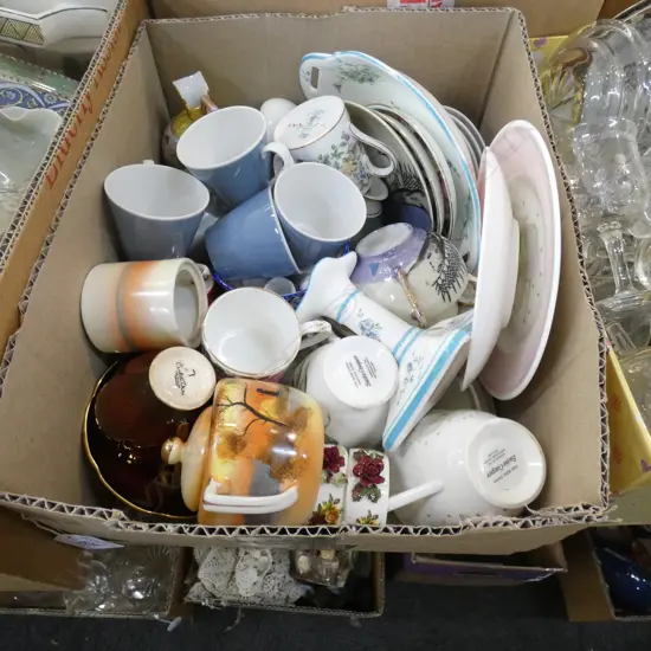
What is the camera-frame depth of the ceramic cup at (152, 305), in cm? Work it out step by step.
Edges: (80, 305), (208, 305)
Real size across the line of sight ≈ 11.0 cm
Apparent size = 208 − 80 = 128 px
Focal length ≈ 580 px
Depth = focal length × real size ÷ apparent size = 580 × 11.0 ÷ 128 = 49.8 cm
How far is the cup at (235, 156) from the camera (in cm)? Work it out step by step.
Edges: (187, 170), (264, 115)
Real size across the line of sight ≈ 8.8 cm
Apparent size = √((264 − 187)² + (170 − 115)²) = 95 px
Depth = focal length × real size ÷ apparent size = 580 × 8.8 ÷ 95 = 53.7 cm
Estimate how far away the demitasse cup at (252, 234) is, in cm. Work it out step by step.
Edges: (266, 188), (296, 274)
Real size across the line of sight ≈ 8.3 cm
Apparent size = √((296 − 266)² + (274 − 188)²) = 91 px
Depth = focal length × real size ÷ apparent size = 580 × 8.3 ÷ 91 = 52.9 cm
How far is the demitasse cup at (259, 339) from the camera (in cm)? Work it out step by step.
Edges: (201, 334), (332, 334)
Real size across the line of sight ≈ 11.9 cm
Apparent size = 332 − 201 = 131 px
Depth = focal length × real size ÷ apparent size = 580 × 11.9 ÷ 131 = 52.7 cm
